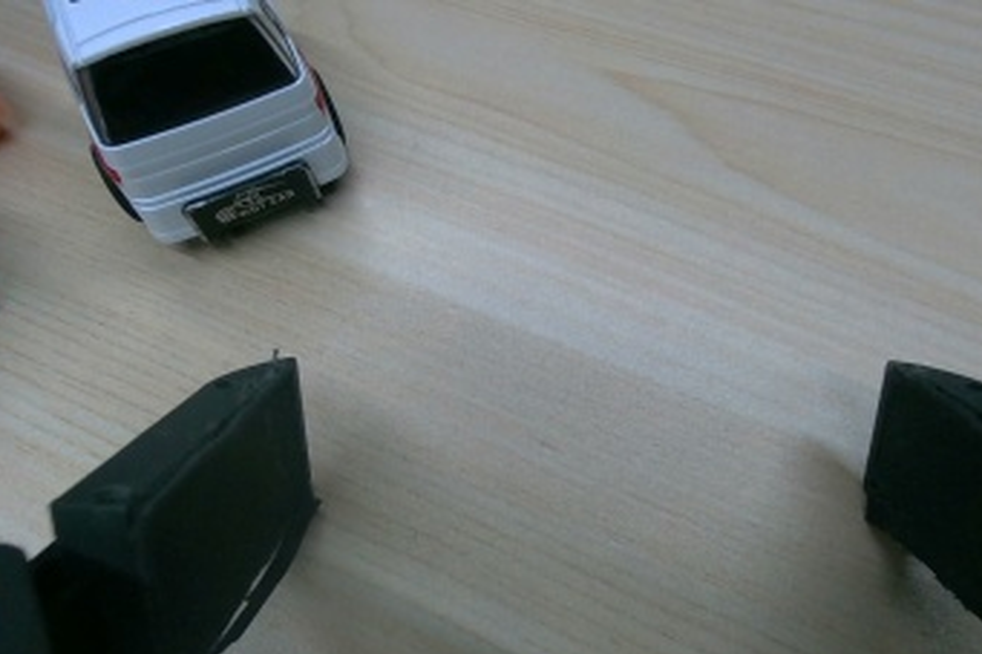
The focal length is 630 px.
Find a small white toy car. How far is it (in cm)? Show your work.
Location: (211, 122)
Opposite edges: (91, 132), (307, 64)
Size in the image = √((307 − 91)² + (132 − 64)²) = 226 px
Actual size ≈ 3.6 cm
Distance from the camera = focal length × actual size ÷ size in the image = 630 × 3.6 ÷ 226 = 10.0 cm
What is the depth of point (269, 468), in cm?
7.4
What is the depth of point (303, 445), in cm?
8.2
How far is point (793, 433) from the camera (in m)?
0.103
